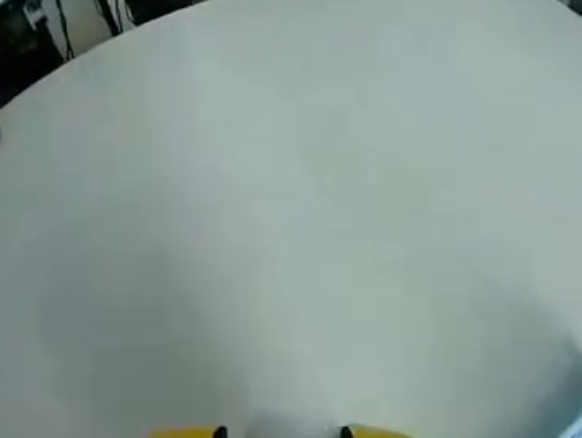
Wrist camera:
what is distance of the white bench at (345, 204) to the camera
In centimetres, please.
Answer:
19.0 cm, roughly.
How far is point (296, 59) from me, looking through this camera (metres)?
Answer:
The depth is 0.277 m.
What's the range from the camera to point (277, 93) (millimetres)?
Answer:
249 mm from the camera.
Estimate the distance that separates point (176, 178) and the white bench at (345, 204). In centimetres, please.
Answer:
I get 10.4 cm.
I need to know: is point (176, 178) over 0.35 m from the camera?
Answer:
No.
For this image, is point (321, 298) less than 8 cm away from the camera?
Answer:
No.
